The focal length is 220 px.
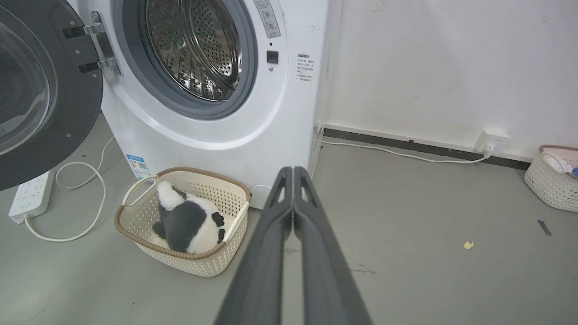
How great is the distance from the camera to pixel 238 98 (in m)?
0.50

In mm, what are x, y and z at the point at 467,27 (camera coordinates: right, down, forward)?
(595, -438, 705)

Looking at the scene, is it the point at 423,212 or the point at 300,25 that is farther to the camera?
the point at 423,212

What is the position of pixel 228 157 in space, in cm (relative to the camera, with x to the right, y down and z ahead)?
(-15.7, -0.8, 59.1)

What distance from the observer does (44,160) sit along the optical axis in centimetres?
48.2

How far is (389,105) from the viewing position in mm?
924

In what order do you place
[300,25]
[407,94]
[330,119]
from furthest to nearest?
[330,119], [407,94], [300,25]

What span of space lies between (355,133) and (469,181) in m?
0.49

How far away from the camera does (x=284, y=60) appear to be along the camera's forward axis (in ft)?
1.38

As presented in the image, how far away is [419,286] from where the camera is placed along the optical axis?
0.56 metres

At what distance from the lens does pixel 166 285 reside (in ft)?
1.78

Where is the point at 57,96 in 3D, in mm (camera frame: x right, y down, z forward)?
(-492, -135, 453)

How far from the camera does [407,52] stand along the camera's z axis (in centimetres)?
79.5

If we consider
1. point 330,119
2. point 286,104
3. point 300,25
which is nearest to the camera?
point 300,25

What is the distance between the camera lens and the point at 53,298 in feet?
1.64

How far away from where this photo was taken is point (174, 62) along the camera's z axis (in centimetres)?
61.8

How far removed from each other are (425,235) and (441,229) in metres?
0.07

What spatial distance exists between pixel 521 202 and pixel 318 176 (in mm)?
763

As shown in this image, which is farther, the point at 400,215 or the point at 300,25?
the point at 400,215

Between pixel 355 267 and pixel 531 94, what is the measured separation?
89.9 centimetres

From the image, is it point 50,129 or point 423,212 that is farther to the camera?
point 423,212

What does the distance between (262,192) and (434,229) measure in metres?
0.56

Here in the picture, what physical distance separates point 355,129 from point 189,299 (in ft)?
2.89
